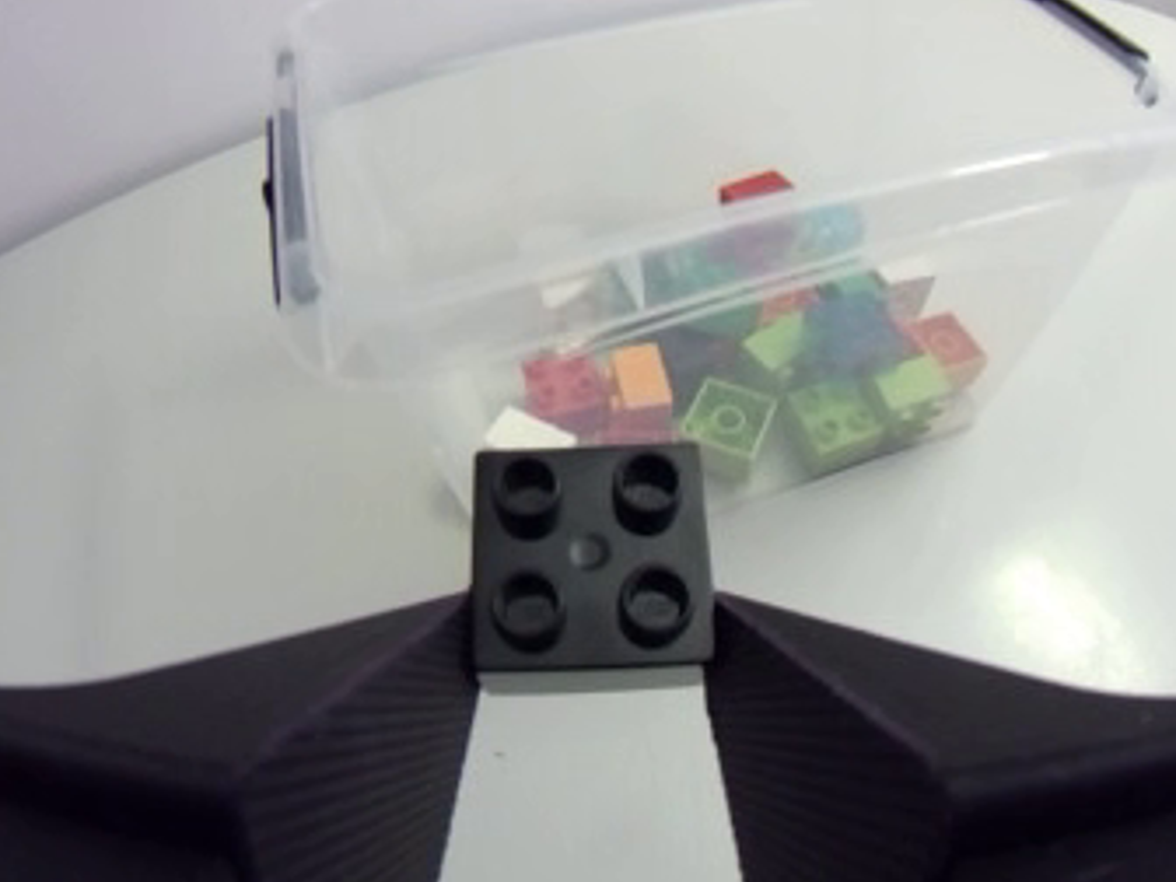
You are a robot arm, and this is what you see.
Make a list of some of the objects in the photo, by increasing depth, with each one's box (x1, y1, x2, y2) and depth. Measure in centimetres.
- green toy brick: [644, 245, 760, 340], 16.0 cm
- blue toy brick: [794, 206, 864, 259], 16.5 cm
- orange toy brick: [522, 357, 609, 434], 20.5 cm
- orange toy brick: [609, 343, 672, 430], 20.9 cm
- green toy brick: [738, 312, 805, 392], 22.3 cm
- blue toy brick: [798, 294, 917, 378], 22.9 cm
- green toy brick: [679, 378, 777, 480], 24.8 cm
- orange toy brick: [910, 312, 987, 388], 25.4 cm
- green toy brick: [784, 382, 886, 476], 27.9 cm
- green toy brick: [868, 354, 952, 441], 28.3 cm

